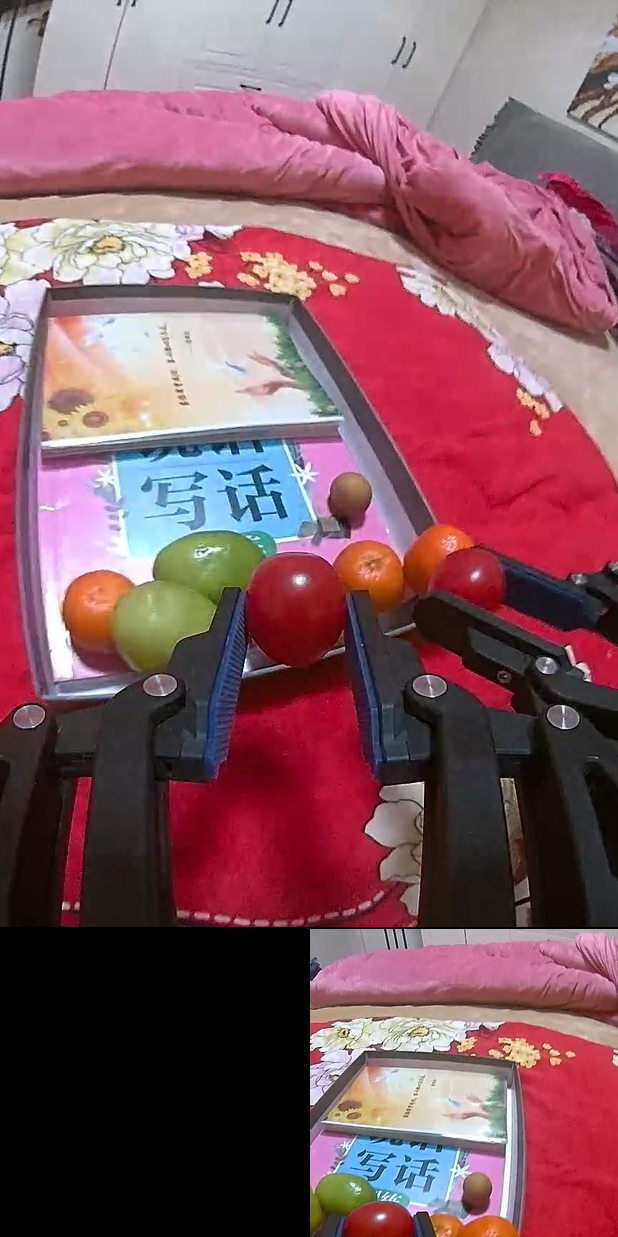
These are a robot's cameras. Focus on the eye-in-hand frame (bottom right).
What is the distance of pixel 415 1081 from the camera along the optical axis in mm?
373

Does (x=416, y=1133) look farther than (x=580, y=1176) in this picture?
Yes

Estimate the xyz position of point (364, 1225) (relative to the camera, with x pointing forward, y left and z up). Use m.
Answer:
(0.092, 0.036, -0.054)

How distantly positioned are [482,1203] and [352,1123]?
16.6cm

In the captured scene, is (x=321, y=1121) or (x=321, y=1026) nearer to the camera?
(x=321, y=1121)

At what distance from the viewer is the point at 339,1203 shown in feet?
0.58

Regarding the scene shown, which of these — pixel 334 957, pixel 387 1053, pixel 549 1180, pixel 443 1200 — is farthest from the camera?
pixel 334 957

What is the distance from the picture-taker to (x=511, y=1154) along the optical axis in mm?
272

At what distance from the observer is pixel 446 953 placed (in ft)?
2.83

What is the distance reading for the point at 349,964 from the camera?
0.83 m

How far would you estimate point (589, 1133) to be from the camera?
301 millimetres

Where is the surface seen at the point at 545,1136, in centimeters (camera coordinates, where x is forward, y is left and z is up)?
(29.7, -9.1, -5.3)

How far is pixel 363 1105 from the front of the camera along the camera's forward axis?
323 millimetres

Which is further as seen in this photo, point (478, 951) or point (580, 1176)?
point (478, 951)

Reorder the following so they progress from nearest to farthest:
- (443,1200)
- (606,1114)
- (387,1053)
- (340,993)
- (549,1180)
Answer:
(443,1200)
(549,1180)
(606,1114)
(387,1053)
(340,993)

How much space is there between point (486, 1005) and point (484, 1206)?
0.59 meters

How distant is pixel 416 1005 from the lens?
28.98 inches

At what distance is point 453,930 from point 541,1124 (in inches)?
99.99

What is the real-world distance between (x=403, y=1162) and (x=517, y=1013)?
530mm

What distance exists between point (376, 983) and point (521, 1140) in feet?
2.16

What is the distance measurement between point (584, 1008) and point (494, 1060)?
1.545 feet

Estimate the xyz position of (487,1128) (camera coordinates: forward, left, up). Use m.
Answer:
(0.292, -0.024, -0.047)

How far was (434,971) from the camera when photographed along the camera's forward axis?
0.75 meters
